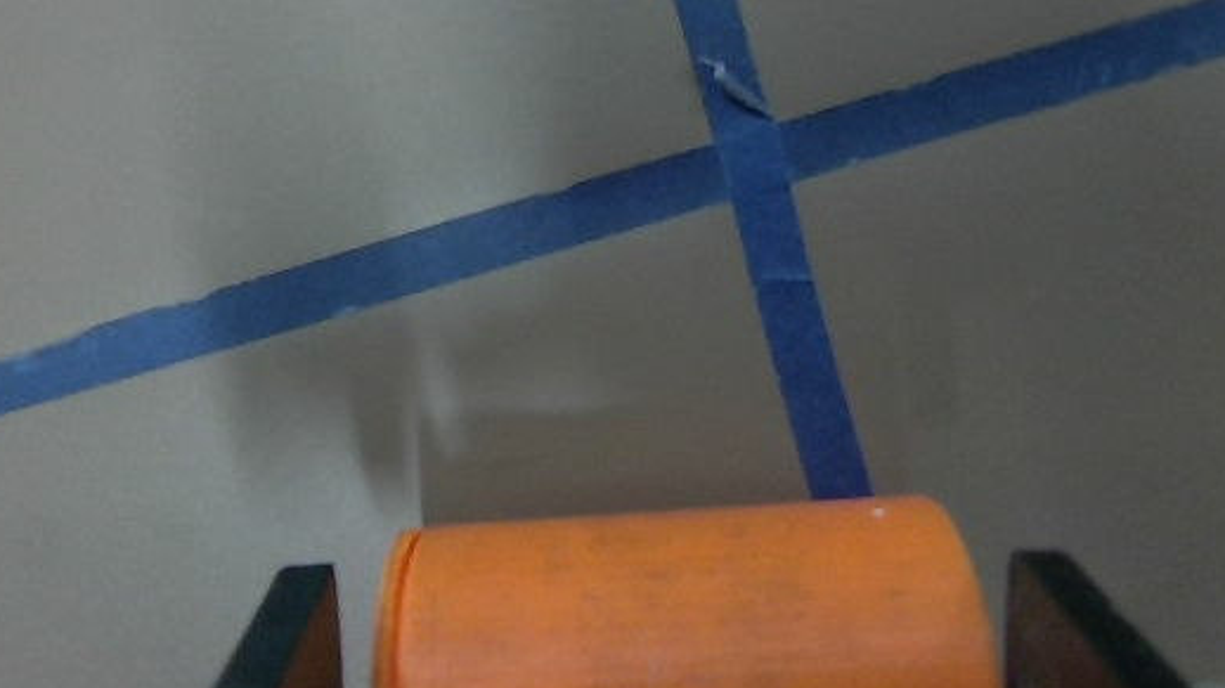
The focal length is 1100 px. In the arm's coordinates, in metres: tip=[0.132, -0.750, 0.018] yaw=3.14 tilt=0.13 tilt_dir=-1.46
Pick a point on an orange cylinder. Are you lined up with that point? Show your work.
Orange cylinder: at (812, 625)
Spot straight below the gripper: (663, 584)
Offset right in the picture ≈ 0.018 m
Offset up in the picture ≈ 0.000 m
Picture right, in the arm's axes = (cos(yaw), sin(yaw)) = (cos(3.14), sin(3.14)) = (-1.000, 0.002)
Picture up, in the arm's axes = (-sin(yaw), cos(yaw)) = (-0.002, -1.000)
Move = offset right × picture right + offset up × picture up = 0.018 × (-1.000, 0.002) + 0.000 × (-0.002, -1.000) = (-0.018, 0.000) m
Goal = tip + move = (0.132, -0.750) + (-0.018, 0.000) = (0.114, -0.750) m
Distance to move = √((-0.018)² + 0.000²) = 0.018 m
Lined up (within 0.02 m)? 0.018 < 0.02, so yes
